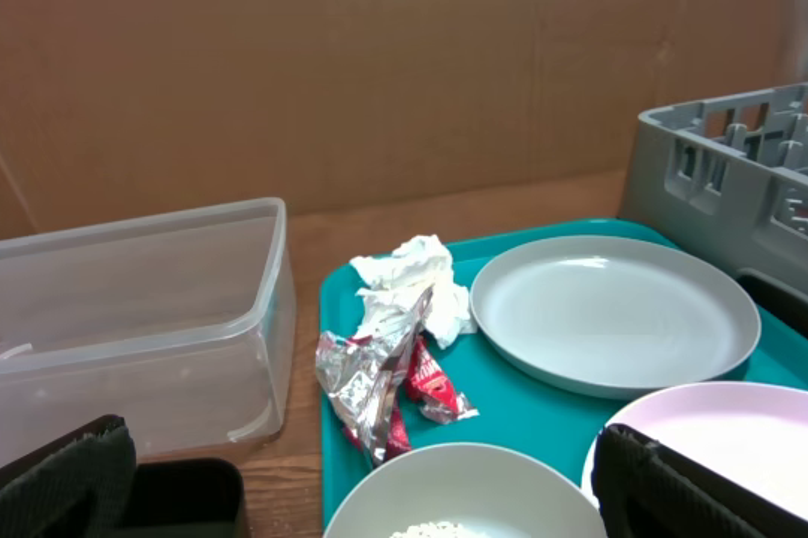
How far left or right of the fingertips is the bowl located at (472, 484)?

5.1 cm to the right, approximately.

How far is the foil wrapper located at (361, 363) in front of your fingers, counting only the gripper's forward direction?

16.8 cm.

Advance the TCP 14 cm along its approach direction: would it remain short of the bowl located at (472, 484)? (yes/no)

No.

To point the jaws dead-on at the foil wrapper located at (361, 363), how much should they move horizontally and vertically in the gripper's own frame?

The gripper should go 0.2 cm to the left and 10.7 cm down.

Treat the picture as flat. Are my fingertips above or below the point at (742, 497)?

The fingertips appear above the point at (742, 497) in the picture.

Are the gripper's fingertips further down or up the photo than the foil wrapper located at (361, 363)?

The gripper's fingertips are further down in the photo.

